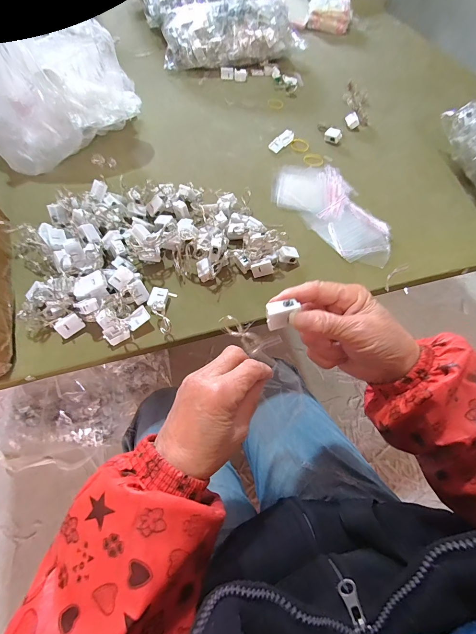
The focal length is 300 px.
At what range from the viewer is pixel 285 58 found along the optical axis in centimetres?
72.6

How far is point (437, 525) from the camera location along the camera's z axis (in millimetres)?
277

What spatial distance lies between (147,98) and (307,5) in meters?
0.60

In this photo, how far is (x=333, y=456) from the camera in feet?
1.23

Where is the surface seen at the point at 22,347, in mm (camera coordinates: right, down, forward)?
(-249, 37, 345)

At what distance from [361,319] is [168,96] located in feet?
2.22

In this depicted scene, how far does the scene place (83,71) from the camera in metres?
0.50

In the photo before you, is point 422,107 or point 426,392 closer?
point 426,392

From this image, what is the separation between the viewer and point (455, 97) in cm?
63.4

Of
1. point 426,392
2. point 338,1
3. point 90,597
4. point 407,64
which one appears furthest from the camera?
point 338,1

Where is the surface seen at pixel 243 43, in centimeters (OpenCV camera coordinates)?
(1.3, -58.9, 67.4)

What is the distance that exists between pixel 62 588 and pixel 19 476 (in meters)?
0.79

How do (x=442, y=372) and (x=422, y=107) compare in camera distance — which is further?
(x=422, y=107)

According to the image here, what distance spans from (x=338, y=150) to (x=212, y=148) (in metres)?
0.23

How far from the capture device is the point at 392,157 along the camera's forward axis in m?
0.55

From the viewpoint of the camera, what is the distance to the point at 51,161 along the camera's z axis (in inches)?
19.04

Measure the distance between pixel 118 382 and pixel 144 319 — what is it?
58.5 centimetres

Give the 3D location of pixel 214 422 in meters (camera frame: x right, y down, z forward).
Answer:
(-0.017, 0.075, 0.205)

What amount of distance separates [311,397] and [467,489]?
0.753ft

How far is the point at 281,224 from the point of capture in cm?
45.0

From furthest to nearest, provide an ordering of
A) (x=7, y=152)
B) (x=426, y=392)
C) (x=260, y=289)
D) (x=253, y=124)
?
(x=253, y=124)
(x=7, y=152)
(x=260, y=289)
(x=426, y=392)

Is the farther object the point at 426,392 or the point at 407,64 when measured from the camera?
the point at 407,64

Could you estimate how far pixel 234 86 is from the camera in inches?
26.56
